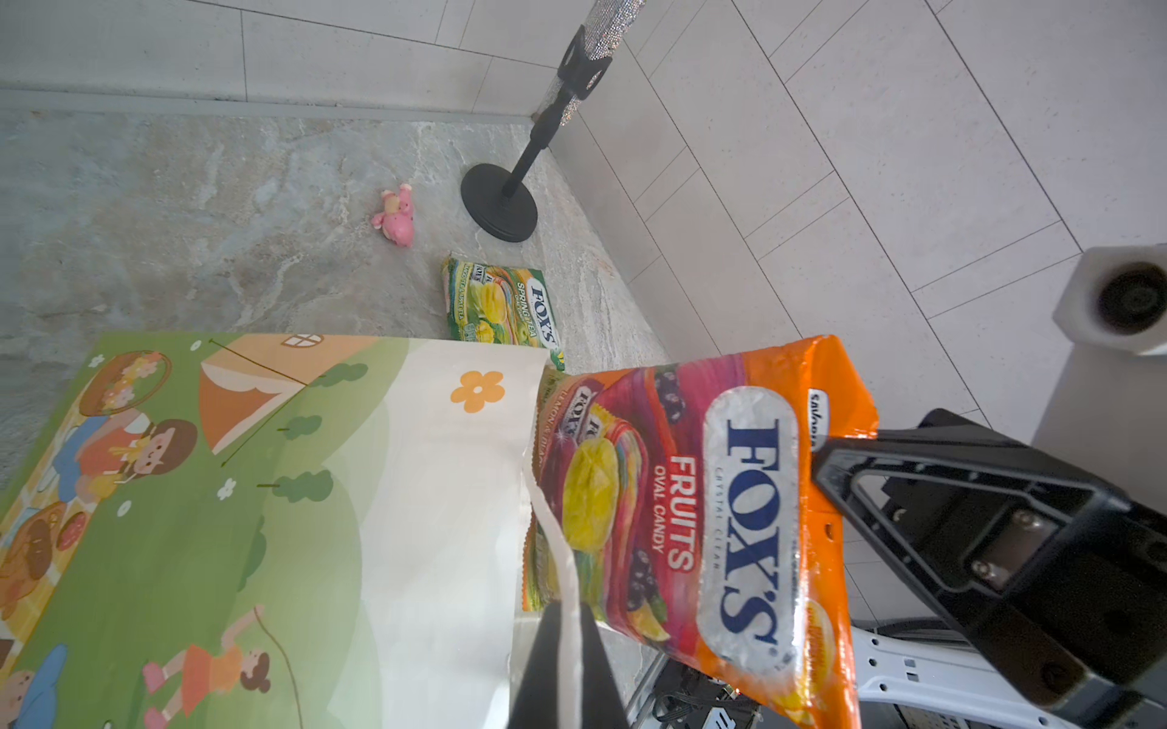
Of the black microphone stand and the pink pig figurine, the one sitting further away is the black microphone stand.
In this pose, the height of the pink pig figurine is 0.040 m.
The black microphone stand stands 0.206 m high.
